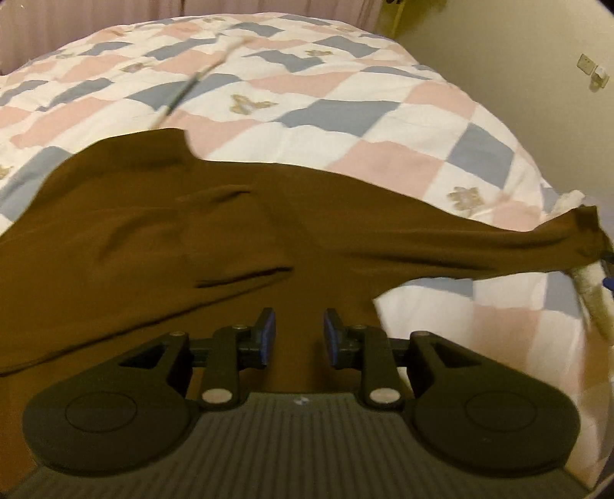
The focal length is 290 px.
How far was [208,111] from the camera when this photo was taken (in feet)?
1.171

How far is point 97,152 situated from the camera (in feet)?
0.773

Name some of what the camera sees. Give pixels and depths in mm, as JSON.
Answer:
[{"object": "brown garment", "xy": [161, 238], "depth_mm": 216}, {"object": "checkered quilt", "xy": [345, 100], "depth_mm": 432}]

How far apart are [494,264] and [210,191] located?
12.45 inches

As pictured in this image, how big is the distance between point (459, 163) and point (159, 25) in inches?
33.23

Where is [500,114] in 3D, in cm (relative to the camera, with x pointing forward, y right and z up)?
(119.7, 111.3, 74.5)

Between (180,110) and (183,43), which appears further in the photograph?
(183,43)

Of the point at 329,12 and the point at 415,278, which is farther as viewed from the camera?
the point at 329,12

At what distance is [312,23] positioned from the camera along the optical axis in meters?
0.760

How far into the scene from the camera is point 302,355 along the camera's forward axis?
18.5 centimetres

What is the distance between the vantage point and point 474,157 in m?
0.379

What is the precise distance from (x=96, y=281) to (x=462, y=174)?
45.1cm

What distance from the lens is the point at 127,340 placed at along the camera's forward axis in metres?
0.165

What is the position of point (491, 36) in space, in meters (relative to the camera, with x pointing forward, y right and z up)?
(1.004, 1.066, 1.192)

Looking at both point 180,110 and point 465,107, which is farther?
point 465,107

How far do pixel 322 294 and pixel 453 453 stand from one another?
183 mm

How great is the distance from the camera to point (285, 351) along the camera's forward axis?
18.5cm

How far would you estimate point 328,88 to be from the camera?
18.05 inches
